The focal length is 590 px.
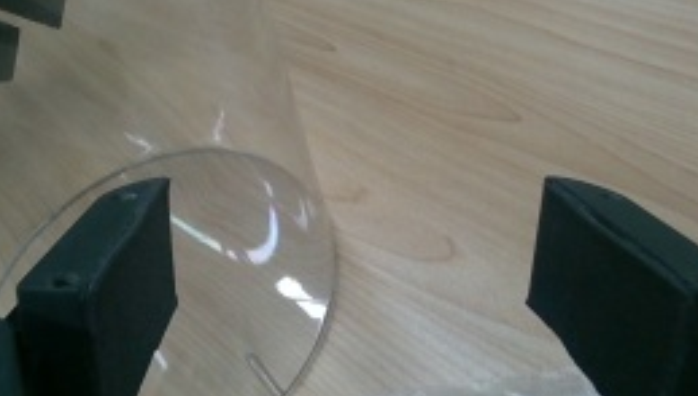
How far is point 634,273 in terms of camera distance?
78mm

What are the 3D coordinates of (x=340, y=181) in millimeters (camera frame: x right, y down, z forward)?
(-3, -6, 226)

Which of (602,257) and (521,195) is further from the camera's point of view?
(521,195)

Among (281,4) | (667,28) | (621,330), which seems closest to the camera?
(621,330)

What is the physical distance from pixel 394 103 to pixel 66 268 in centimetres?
18.9

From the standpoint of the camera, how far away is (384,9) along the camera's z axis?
0.963 feet

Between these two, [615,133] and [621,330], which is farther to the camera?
[615,133]

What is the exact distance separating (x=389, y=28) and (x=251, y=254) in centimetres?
13.6

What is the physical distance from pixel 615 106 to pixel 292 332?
5.63 inches

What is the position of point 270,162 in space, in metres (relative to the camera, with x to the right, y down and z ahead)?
(-0.033, -0.015, 0.241)

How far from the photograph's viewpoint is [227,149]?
252 mm

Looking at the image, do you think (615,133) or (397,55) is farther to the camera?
(397,55)

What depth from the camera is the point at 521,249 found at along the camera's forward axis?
19.1 cm

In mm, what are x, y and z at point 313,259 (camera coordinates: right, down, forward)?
(-13, 22, 205)

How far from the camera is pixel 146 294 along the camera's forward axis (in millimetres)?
89

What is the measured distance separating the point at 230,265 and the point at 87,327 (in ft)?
0.468

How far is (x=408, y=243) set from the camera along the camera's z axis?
201 mm

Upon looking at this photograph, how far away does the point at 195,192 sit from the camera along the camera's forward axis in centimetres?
23.9

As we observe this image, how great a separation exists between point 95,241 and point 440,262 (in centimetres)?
13.2

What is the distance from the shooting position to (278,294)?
19.8cm

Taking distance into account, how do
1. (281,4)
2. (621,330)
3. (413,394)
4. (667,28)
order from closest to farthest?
(621,330)
(413,394)
(667,28)
(281,4)

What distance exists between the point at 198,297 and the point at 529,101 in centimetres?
14.5

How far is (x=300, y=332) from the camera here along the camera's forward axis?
188 millimetres
